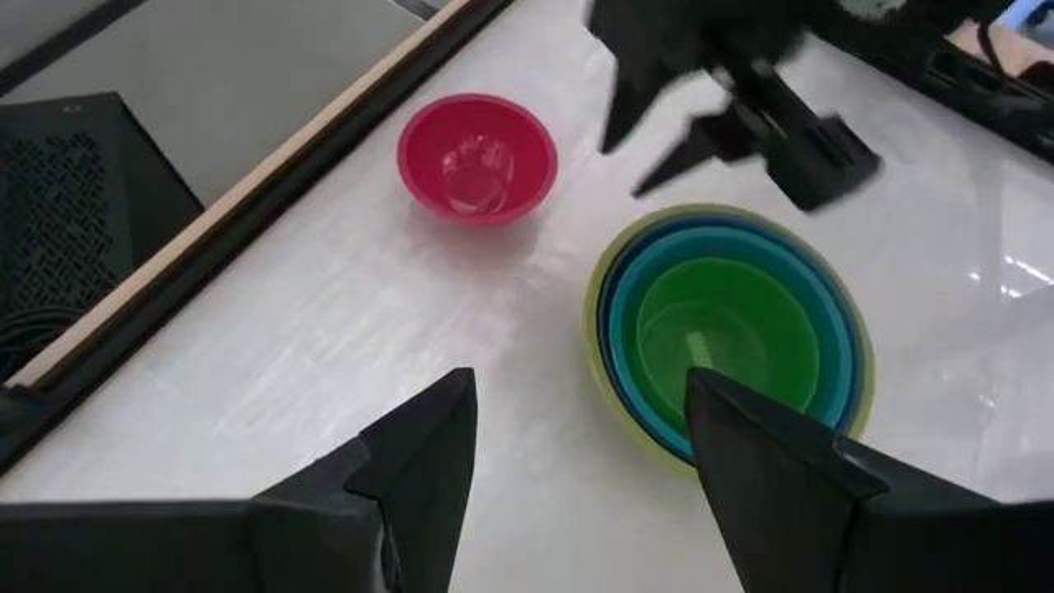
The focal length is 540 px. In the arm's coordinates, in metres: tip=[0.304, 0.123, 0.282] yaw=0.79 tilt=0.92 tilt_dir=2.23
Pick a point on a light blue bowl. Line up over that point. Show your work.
Light blue bowl: at (621, 336)
Where the gripper would land: (477, 555)
Error right in the picture ~ 0.078 m
Error up in the picture ~ 0.118 m
Picture right, in the arm's axes = (cos(yaw), sin(yaw)) = (cos(0.79), sin(0.79)) = (0.704, 0.710)
Picture up, in the arm's axes = (-sin(yaw), cos(yaw)) = (-0.710, 0.704)
Move = error right * picture right + error up * picture up = 0.078 * (0.704, 0.710) + 0.118 * (-0.710, 0.704) = (-0.029, 0.138) m
Goal = tip + move = (0.304, 0.123) + (-0.029, 0.138) = (0.275, 0.261) m
Length of the move = sqrt((-0.029)**2 + 0.138**2) = 0.141 m
Lined up before the move (within 0.02 m)? 0.141 >= 0.02, so no
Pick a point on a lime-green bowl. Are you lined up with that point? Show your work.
Lime-green bowl: at (723, 336)
Where the gripper would land: (477, 555)
Error right in the picture ~ 0.172 m
Error up in the picture ~ 0.146 m
Picture right, in the arm's axes = (cos(yaw), sin(yaw)) = (cos(0.79), sin(0.79)) = (0.704, 0.710)
Picture up, in the arm's axes = (-sin(yaw), cos(yaw)) = (-0.710, 0.704)
Move = error right * picture right + error up * picture up = 0.172 * (0.704, 0.710) + 0.146 * (-0.710, 0.704) = (0.017, 0.225) m
Goal = tip + move = (0.304, 0.123) + (0.017, 0.225) = (0.321, 0.348) m
Length of the move = sqrt(0.017**2 + 0.225**2) = 0.226 m
Lined up (within 0.02 m)? 0.226 >= 0.02, so no
